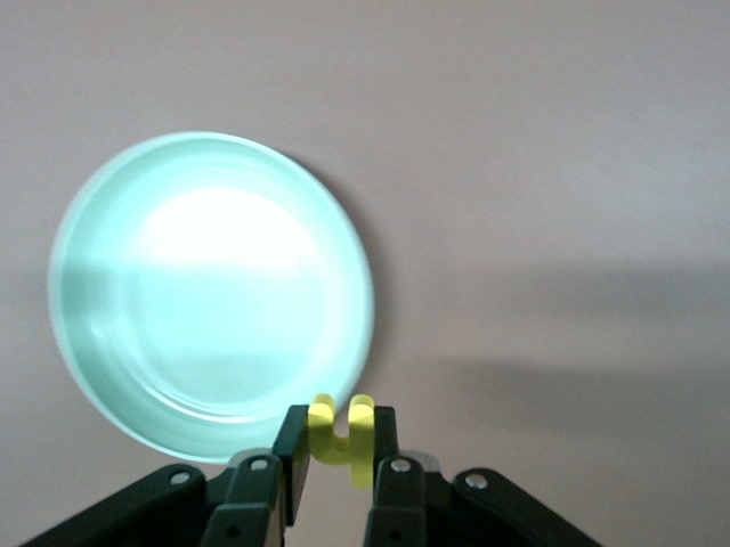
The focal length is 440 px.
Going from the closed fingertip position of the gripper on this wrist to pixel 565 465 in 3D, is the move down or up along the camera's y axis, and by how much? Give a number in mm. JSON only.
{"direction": "down", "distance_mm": 55}

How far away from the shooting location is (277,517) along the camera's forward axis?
101mm

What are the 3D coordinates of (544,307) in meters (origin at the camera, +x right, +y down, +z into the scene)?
(0.106, 0.017, 0.266)

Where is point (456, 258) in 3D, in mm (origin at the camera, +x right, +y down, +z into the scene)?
(54, -12, 269)

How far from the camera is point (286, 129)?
0.902ft

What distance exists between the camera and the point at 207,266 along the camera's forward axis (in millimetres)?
284

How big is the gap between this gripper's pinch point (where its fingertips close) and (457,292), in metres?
0.136

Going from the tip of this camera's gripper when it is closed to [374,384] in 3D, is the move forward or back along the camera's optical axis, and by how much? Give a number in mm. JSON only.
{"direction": "forward", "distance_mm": 119}

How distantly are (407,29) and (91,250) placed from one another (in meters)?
0.241

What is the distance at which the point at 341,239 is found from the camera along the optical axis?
25.7cm

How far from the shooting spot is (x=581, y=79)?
0.252 m

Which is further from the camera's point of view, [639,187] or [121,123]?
[121,123]

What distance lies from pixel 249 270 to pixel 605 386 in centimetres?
23.1

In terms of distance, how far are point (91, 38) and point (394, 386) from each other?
0.299 m

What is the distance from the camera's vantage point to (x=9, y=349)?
0.314 m

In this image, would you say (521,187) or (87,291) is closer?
(521,187)

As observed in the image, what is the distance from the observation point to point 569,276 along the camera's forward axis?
26.2 centimetres

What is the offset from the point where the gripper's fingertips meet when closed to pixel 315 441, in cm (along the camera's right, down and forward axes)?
(-0.8, -0.7, -1.6)

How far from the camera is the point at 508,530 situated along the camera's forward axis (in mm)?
94

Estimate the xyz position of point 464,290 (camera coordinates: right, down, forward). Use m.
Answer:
(0.059, 0.007, 0.271)

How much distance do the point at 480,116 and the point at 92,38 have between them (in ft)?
0.833

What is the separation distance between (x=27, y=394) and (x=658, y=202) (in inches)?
17.19

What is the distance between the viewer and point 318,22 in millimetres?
267

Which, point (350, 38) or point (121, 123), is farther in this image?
point (121, 123)

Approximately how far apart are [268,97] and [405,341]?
17.5 centimetres
